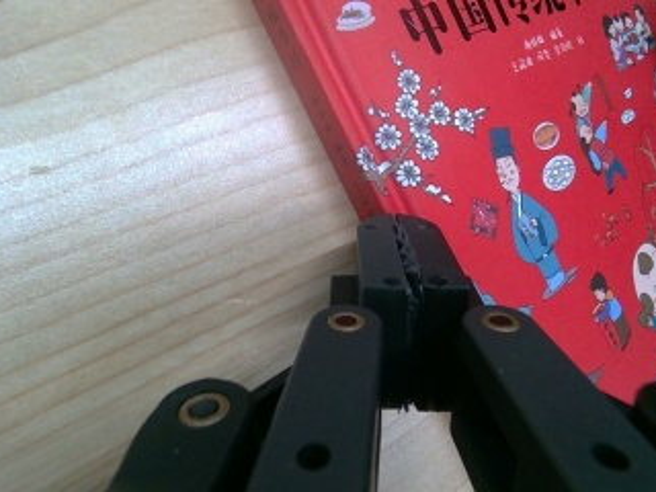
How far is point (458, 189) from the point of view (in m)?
0.103

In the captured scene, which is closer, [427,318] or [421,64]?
[427,318]

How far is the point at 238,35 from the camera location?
105 mm

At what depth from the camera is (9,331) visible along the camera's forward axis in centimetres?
7.8

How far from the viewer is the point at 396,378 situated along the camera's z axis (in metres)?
0.075

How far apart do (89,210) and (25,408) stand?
0.118ft

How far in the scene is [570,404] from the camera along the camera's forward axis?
0.169 feet

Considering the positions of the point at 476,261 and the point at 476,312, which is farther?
the point at 476,261

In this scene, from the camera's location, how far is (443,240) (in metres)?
0.087

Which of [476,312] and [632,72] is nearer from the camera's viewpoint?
[476,312]

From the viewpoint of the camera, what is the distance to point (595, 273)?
0.125 m

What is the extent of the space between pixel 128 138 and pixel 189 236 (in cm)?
2.3

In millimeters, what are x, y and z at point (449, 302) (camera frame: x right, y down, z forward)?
(20, 9, 72)

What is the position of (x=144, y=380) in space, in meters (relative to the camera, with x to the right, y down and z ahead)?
(-0.035, 0.025, 0.086)

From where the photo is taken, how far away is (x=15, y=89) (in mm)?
84

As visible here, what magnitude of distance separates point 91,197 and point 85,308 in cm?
2.1

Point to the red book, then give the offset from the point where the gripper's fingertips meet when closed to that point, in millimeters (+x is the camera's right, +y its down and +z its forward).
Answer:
(550, 175), offset (46, -21, 9)

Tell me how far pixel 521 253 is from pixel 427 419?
0.048m
